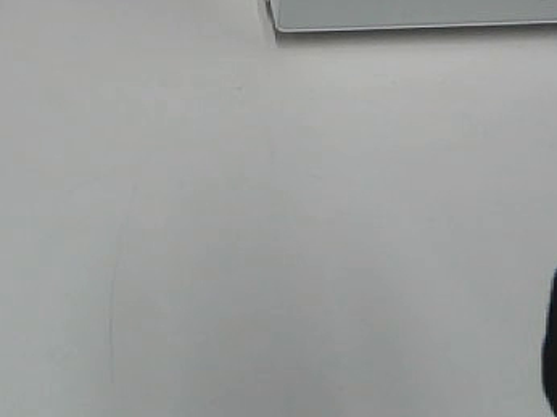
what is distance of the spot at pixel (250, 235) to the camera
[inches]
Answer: 17.4 in
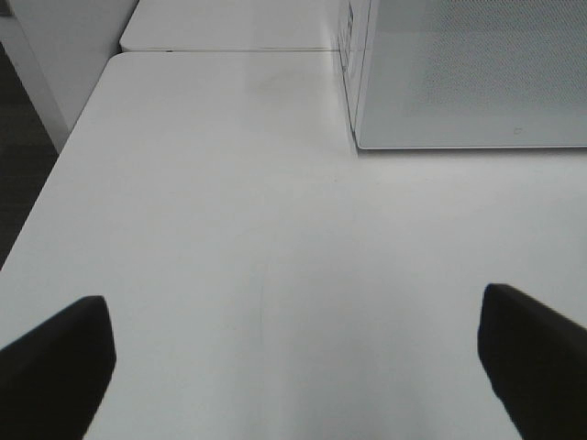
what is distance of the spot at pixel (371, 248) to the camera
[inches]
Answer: 17.7 in
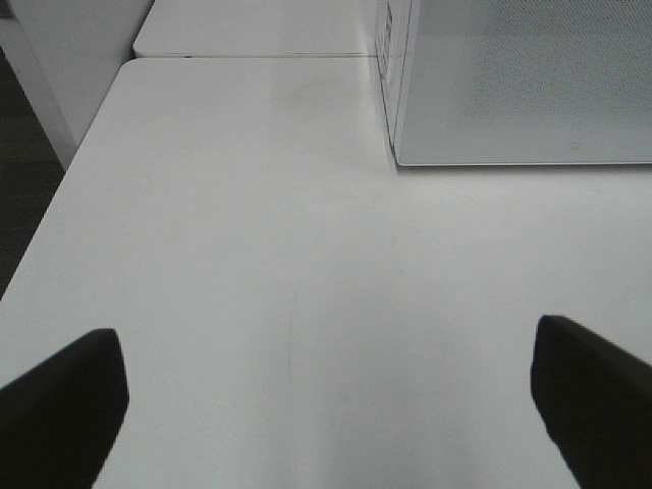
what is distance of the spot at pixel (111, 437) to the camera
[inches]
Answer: 4.5 in
